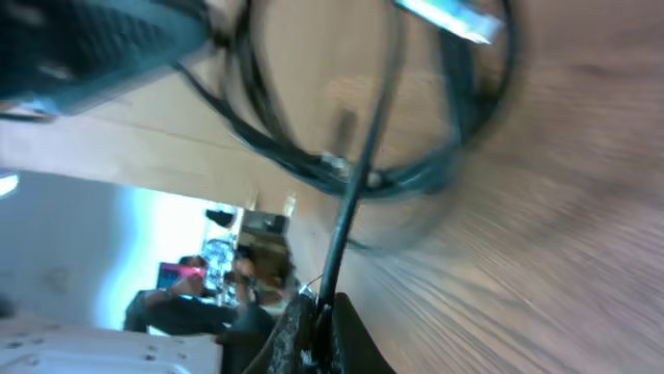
the point at column 29, row 244 depth from viewpoint: 3.32 m
greater camera distance (the point at column 138, row 263, the point at column 543, row 72): The point at column 138, row 263
farther item, the point at column 104, row 220 vs the point at column 519, row 252: The point at column 104, row 220
the point at column 189, row 354 depth (from camera): 0.33 m
depth of the point at column 89, row 195: 3.37 m
